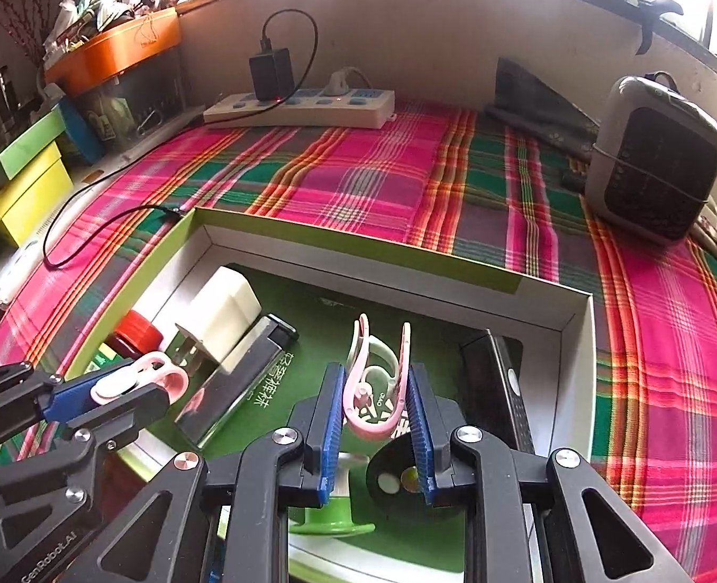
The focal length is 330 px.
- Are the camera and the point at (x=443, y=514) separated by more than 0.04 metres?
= Yes
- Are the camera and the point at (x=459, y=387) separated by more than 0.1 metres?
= Yes
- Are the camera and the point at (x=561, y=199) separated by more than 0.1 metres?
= Yes
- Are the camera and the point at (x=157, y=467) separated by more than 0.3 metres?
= No
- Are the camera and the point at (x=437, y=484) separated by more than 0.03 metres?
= Yes
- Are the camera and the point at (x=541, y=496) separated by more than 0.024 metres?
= Yes
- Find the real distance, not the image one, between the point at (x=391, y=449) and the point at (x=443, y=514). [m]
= 0.03
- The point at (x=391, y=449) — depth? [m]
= 0.11
